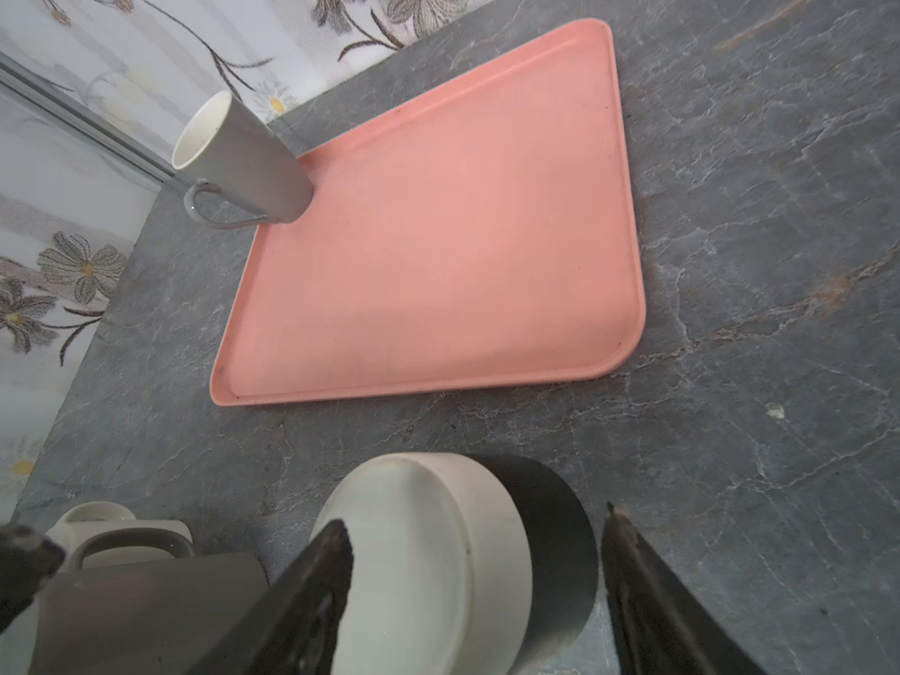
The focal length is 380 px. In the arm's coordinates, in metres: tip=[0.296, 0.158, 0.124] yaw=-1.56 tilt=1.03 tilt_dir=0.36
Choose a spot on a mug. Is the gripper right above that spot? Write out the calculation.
Mug: pixel (446, 561)
Where the gripper would land: (505, 539)
Offset right in the image ≈ -0.014 m
Offset up in the image ≈ -0.005 m
Image right, in the arm's axes = (cos(yaw), sin(yaw)) = (cos(-1.56), sin(-1.56)) = (0.011, -1.000)
Image up, in the arm's axes = (-sin(yaw), cos(yaw)) = (1.000, 0.011)
Move = offset right × image right + offset up × image up = -0.014 × (0.011, -1.000) + (-0.005) × (1.000, 0.011) = (-0.005, 0.014) m
New position = tip + move = (0.296, 0.158) + (-0.005, 0.014) = (0.291, 0.172) m
Length of the move = √((-0.005)² + 0.014²) = 0.015 m
Lined up (within 0.02 m)? 0.015 < 0.02, so yes
